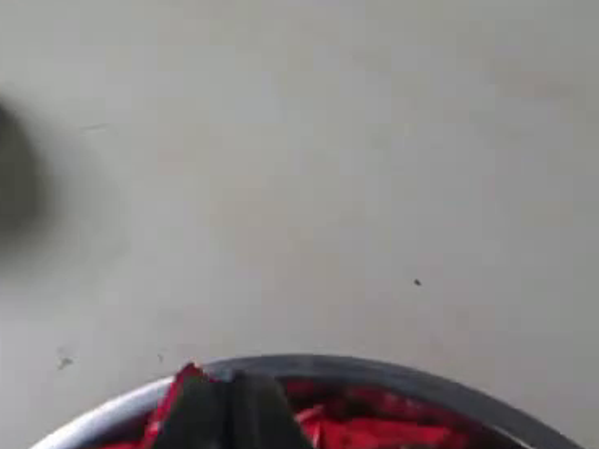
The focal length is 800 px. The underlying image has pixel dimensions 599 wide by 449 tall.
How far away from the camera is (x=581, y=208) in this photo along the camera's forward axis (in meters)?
0.288

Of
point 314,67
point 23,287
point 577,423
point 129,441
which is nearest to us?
point 129,441

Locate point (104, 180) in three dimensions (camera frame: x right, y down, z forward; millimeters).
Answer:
(-75, -17, 303)

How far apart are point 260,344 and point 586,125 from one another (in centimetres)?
14.4

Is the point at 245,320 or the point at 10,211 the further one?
the point at 10,211

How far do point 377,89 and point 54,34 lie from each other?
14.1 centimetres

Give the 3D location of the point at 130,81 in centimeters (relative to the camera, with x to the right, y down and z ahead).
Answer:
(-6.9, -5.9, 32.4)

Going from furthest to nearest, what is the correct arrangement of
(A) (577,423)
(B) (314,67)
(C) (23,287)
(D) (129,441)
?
(B) (314,67), (C) (23,287), (A) (577,423), (D) (129,441)

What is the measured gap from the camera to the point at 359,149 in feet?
0.997

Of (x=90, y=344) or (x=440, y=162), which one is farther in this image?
(x=440, y=162)

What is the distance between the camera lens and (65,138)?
1.026 feet

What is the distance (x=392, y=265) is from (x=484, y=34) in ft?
0.354

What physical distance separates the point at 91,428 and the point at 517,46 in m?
0.216

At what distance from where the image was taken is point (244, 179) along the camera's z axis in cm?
30.0

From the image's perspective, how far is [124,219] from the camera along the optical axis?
29.5cm

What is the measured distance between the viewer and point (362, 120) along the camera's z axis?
12.20 inches

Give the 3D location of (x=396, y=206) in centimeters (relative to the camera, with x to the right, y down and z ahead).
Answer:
(3.5, -0.6, 29.2)

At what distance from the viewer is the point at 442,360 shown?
0.871ft

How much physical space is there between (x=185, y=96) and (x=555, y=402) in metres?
0.176

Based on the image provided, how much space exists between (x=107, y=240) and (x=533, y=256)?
15.0cm

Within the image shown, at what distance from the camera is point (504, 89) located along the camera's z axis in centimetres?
31.3

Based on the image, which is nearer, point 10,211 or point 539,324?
point 539,324

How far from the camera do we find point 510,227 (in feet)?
0.939
